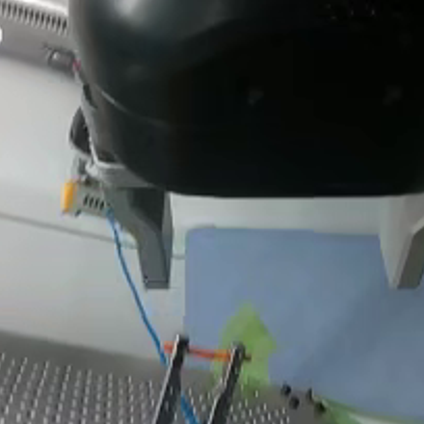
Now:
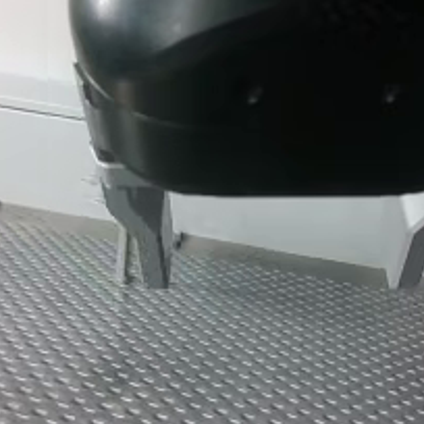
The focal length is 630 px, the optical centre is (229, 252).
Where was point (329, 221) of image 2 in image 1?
[42, 294]
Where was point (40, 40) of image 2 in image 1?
out of view
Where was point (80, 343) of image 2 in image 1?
out of view
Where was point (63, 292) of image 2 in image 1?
out of view
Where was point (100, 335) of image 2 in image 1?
out of view
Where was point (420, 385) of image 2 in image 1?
out of view
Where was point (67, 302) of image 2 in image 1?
out of view
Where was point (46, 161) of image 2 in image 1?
out of view
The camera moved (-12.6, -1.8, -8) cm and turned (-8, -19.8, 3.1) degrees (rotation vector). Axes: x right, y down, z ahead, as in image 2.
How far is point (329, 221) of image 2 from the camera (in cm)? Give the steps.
Match in image 1: (42, 294)
Lens distortion: small
With the camera's turn undone = (42, 294) rotated by (8, 19.8, -3.1) degrees = (265, 209)
Parallax in x = 265 - 329 = -64 px
Pixels from centre = 265 - 229 = 36 px
Depth = (focal length * move right - pixels from centre * move ahead) / parallax = (630 * (-12.6) - 36 * (-8)) / (-64) = (-7938 - (-288)) / (-64) = -7650 / (-64) = 119.5 cm
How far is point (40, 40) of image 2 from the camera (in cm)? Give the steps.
Match in image 1: out of view, so can't triangulate
Depth by eye ≈ 142.2 cm
